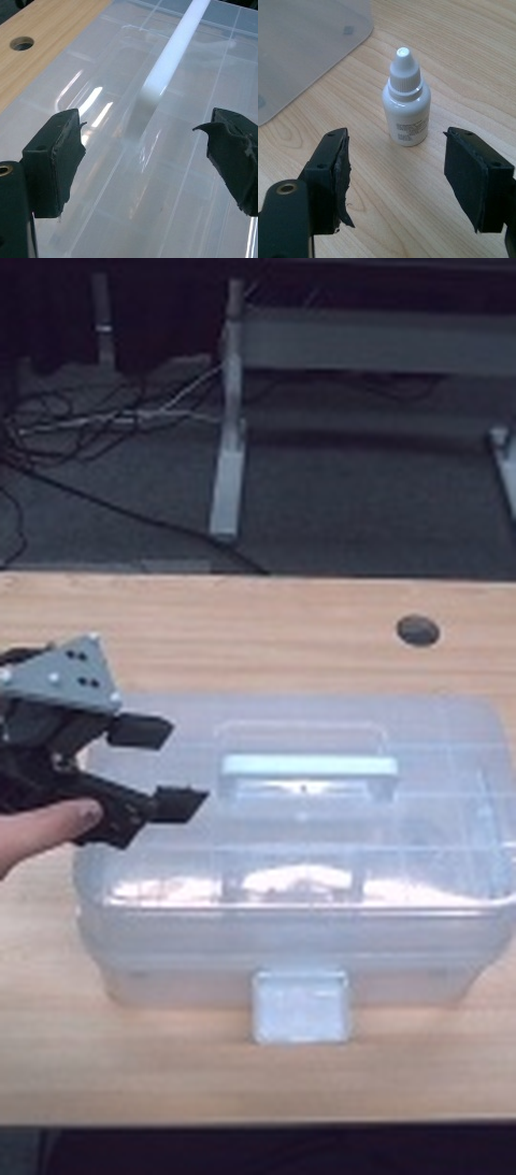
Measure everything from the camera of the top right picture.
> In the real world, how wide is the bottle at (406,101)? (in cm)
approximately 2.9 cm
